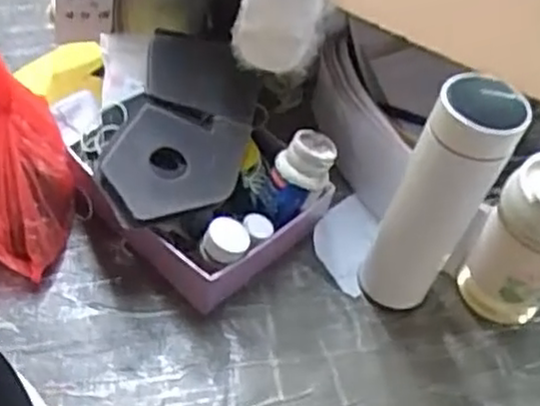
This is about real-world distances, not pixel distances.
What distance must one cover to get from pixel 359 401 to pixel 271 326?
0.323 ft

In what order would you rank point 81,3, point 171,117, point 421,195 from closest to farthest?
point 421,195, point 171,117, point 81,3

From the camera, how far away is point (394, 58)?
30.72 inches

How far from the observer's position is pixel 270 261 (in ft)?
2.32

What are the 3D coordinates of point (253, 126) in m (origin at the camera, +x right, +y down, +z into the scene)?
(-0.017, -0.072, 0.697)

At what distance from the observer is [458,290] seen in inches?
28.01

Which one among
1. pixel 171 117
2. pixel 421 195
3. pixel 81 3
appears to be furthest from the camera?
pixel 81 3

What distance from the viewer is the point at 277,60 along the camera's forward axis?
0.66 metres

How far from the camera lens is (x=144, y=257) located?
0.67 m

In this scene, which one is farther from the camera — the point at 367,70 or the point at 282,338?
the point at 367,70

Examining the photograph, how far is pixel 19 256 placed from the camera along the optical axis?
24.57 inches

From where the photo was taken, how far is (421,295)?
0.69m

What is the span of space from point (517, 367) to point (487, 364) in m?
0.03

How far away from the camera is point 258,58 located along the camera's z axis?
65.3 centimetres

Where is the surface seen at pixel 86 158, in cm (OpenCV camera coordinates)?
(-16.9, -4.1, 66.0)

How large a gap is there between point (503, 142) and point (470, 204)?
7.7cm

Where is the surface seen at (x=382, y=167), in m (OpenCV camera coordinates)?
(0.108, -0.034, 0.725)

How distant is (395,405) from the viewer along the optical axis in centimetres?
62.9

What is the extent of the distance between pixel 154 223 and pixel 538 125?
0.50 metres

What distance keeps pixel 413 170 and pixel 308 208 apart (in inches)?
4.36

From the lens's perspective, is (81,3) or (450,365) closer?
(450,365)

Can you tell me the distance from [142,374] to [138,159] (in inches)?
7.48
